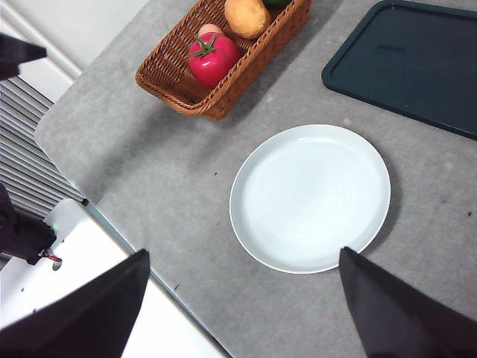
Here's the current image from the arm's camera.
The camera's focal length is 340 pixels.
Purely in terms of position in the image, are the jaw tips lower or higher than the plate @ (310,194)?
Lower.
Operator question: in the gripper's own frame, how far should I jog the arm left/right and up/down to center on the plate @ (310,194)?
0.078 metres right, 0.090 metres down.
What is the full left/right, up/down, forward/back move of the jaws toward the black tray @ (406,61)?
0.204 metres right, 0.055 metres up, 0.345 metres forward.
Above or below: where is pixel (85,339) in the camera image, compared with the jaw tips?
Below.
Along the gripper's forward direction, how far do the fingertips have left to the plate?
0.260 metres.
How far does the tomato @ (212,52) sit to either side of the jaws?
0.046 metres left.
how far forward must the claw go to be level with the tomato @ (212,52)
0.414 metres.
